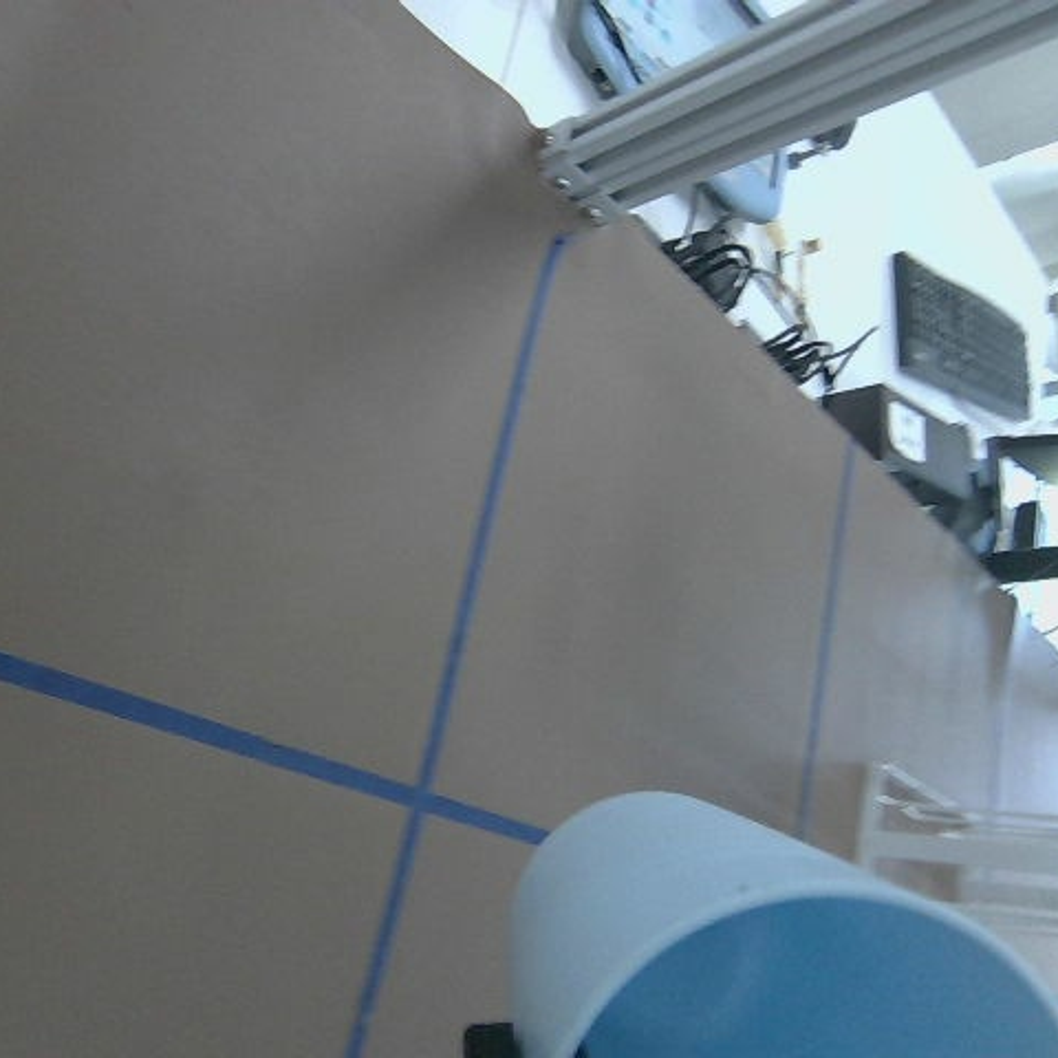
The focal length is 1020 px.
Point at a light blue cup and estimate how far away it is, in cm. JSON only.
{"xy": [682, 931], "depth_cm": 15.7}
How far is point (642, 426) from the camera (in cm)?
67.8
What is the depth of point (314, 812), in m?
0.47
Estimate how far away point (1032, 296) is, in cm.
161.1
